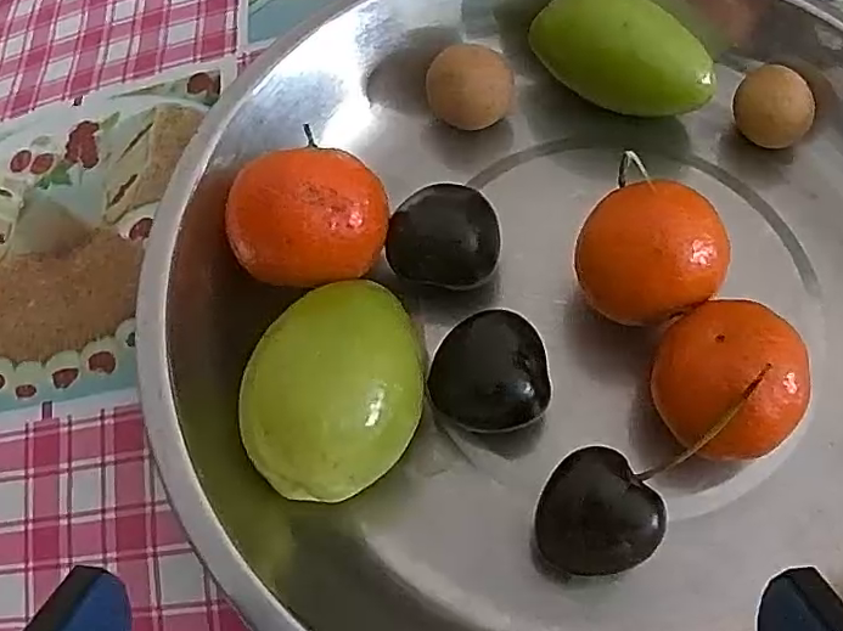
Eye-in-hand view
If an object at the centre and the green mango at (608, 43) were listed from left to right, would the green mango at (608, 43) be listed after or before the centre object? -> after
Would rotating the camera to the left push the green mango at (608, 43) further from the centre of view? -> yes
